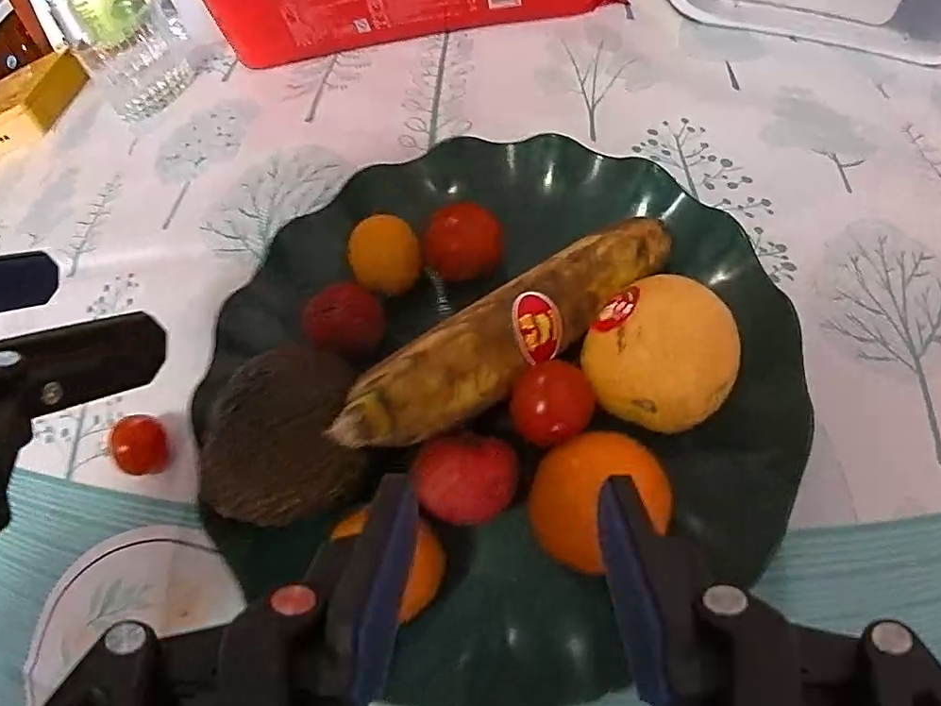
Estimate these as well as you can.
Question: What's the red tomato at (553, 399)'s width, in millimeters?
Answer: About 28 mm, judging by the image.

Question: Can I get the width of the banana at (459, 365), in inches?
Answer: It measures about 1.1 in.

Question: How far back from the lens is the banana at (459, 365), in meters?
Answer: 0.178 m, roughly.

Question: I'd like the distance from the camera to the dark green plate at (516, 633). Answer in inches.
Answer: Around 6.9 in.

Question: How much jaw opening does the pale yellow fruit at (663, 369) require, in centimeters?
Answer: It measures about 5.2 cm.

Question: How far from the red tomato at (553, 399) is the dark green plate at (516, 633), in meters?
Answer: Looks like 0.080 m.

